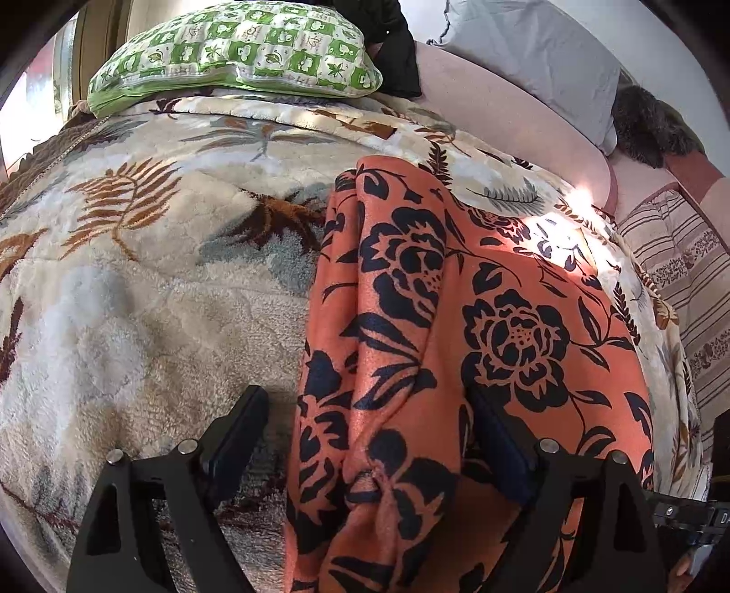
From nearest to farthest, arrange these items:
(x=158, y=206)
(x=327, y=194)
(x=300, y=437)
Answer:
(x=300, y=437), (x=158, y=206), (x=327, y=194)

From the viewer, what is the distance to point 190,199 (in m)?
0.161

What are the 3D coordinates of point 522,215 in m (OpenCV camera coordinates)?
(0.224, -0.140, 0.333)

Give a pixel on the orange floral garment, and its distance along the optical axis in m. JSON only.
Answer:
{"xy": [456, 319], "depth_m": 0.121}

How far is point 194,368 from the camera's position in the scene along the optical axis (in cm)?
10.3

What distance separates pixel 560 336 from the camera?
0.432 feet

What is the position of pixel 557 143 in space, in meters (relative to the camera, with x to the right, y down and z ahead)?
(0.464, -0.408, 0.456)

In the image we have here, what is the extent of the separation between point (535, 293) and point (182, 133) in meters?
0.383

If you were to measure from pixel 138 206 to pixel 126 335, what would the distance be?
0.120 meters

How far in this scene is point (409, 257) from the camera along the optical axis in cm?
11.3

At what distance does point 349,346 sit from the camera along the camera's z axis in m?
0.102

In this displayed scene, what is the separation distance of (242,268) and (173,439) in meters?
0.096

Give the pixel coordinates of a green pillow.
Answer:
(237, 50)

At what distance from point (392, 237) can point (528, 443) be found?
0.311ft

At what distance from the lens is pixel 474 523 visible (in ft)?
0.248

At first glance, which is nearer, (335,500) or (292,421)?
(335,500)

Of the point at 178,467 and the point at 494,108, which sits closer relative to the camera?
the point at 178,467

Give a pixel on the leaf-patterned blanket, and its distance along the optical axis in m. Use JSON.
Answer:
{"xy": [136, 274], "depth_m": 0.110}

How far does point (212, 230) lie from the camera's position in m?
0.152

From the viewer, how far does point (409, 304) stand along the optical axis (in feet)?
0.334
